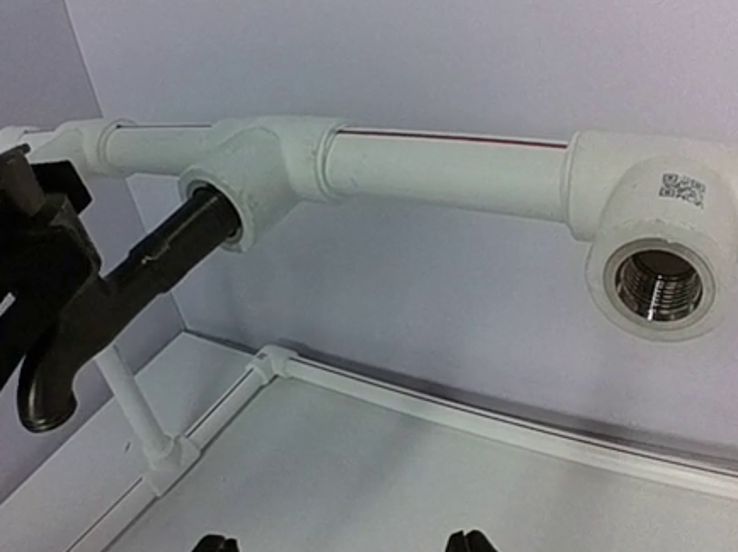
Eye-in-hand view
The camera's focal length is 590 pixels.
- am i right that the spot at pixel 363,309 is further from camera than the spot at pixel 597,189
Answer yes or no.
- Yes.
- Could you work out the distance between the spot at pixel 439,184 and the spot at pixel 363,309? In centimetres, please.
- 44.5 centimeters.
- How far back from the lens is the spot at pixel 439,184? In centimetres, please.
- 19.3 centimeters.
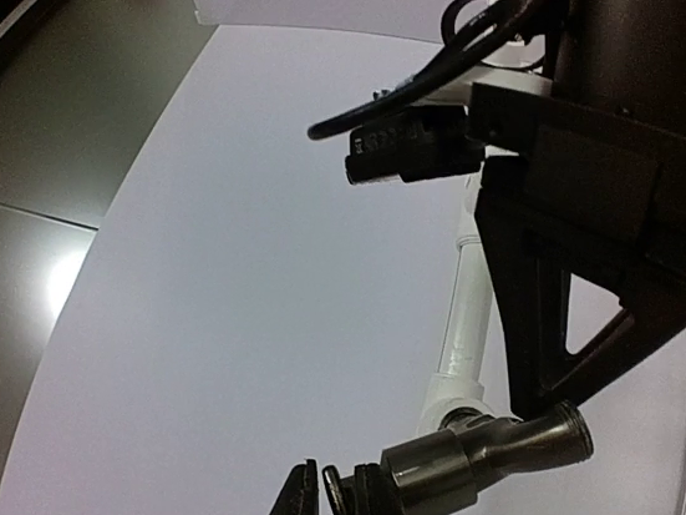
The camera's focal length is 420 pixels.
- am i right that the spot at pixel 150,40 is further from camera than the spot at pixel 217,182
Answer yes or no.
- Yes.
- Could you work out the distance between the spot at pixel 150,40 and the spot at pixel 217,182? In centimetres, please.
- 52.4 centimeters.
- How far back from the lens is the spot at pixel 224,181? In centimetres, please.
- 61.3 centimeters.
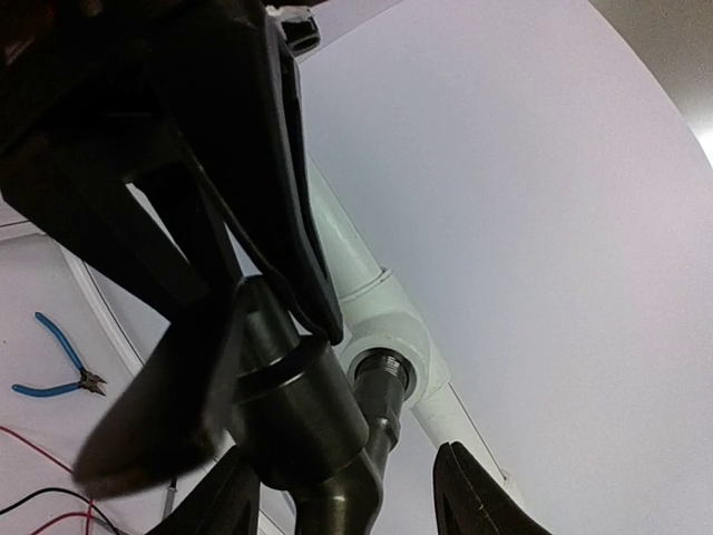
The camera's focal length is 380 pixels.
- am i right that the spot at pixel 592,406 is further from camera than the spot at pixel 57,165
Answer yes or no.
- Yes.
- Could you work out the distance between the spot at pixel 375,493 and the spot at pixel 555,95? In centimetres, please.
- 63.2 centimeters.
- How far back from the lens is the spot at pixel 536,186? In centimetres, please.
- 51.5 centimeters.
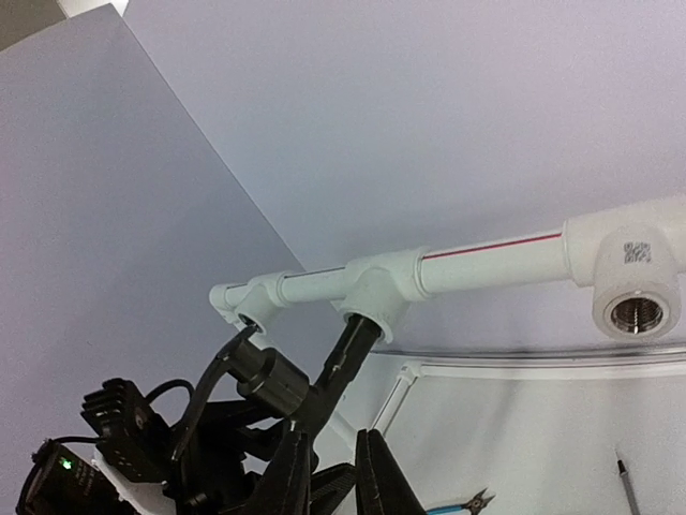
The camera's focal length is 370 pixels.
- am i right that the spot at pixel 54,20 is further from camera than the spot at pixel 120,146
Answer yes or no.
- Yes.
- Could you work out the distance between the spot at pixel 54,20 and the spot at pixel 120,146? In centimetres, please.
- 68.6 centimeters.
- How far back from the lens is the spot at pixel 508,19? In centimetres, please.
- 28.8 centimeters.
